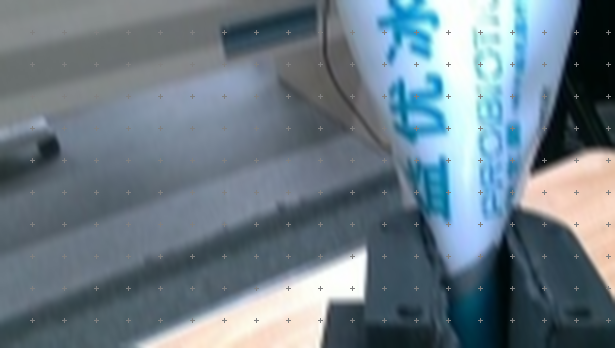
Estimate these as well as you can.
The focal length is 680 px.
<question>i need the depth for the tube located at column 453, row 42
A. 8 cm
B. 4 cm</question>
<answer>A</answer>
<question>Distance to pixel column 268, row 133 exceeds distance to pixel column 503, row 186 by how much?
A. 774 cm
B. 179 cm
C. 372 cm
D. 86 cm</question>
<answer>B</answer>
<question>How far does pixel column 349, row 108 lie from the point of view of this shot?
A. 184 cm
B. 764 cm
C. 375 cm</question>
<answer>A</answer>
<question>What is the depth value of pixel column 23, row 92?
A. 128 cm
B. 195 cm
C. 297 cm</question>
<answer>A</answer>
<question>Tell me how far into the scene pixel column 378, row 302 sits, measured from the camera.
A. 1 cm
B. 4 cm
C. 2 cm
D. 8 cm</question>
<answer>D</answer>
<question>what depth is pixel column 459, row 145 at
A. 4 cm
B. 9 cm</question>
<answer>B</answer>
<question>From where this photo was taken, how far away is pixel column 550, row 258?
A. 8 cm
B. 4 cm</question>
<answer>A</answer>
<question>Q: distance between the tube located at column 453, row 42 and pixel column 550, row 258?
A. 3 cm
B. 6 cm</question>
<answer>A</answer>
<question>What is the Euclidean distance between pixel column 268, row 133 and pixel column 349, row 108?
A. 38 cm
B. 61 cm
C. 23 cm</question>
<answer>C</answer>
